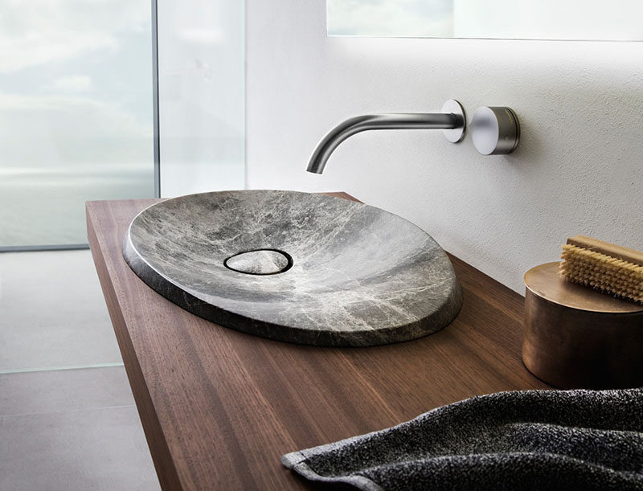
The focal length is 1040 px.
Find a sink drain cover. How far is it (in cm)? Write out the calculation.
Pixel: (260, 262)
Edges: (223, 263), (292, 261)
Apparent span = √((292 − 223)² + (263 − 261)²) = 69 px
Physical span ≈ 7.9 cm
Distance from the camera = focal length × physical span ÷ apparent span = 1040 × 7.9 ÷ 69 = 119.1 cm
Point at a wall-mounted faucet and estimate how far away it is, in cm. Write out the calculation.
Pixel: (449, 120)
Edges: (317, 144), (518, 123)
Apparent span = √((518 − 317)² + (144 − 123)²) = 202 px
Physical span ≈ 21.5 cm
Distance from the camera = focal length × physical span ÷ apparent span = 1040 × 21.5 ÷ 202 = 110.7 cm
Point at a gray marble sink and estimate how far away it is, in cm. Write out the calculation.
Pixel: (295, 268)
Edges: (124, 241), (459, 294)
Apparent span = √((459 − 124)² + (294 − 241)²) = 339 px
Physical span ≈ 37.5 cm
Distance from the camera = focal length × physical span ÷ apparent span = 1040 × 37.5 ÷ 339 = 115.0 cm
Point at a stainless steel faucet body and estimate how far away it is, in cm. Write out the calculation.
Pixel: (385, 124)
Edges: (313, 152), (464, 113)
Apparent span = √((464 − 313)² + (152 − 113)²) = 156 px
Physical span ≈ 16.7 cm
Distance from the camera = focal length × physical span ÷ apparent span = 1040 × 16.7 ÷ 156 = 111.3 cm
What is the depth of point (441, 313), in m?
1.020
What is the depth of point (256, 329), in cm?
98.2
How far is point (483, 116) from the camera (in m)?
1.100
